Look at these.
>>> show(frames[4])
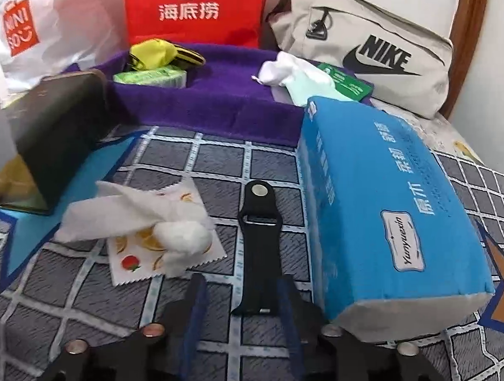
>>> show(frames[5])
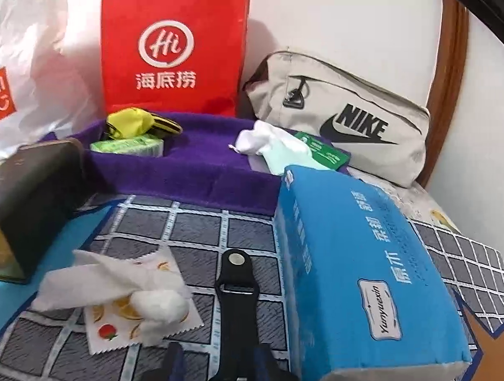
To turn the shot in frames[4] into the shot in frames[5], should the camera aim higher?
yes

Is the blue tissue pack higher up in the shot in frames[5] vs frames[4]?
no

